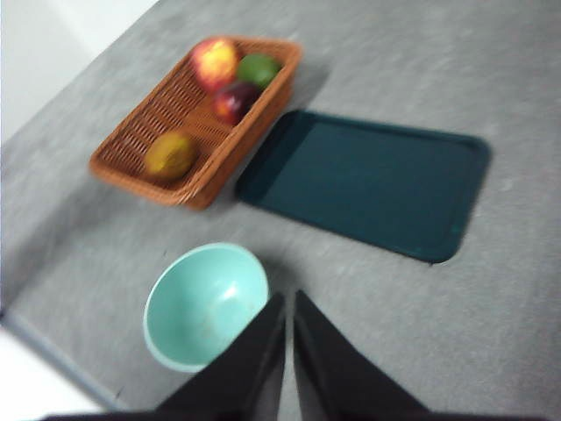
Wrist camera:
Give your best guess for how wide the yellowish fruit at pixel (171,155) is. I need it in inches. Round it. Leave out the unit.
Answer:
3
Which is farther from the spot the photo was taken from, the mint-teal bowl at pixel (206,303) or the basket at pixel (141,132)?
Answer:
basket
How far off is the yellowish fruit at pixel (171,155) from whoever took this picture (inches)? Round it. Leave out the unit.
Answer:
20
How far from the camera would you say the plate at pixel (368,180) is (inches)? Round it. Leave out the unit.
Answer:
18
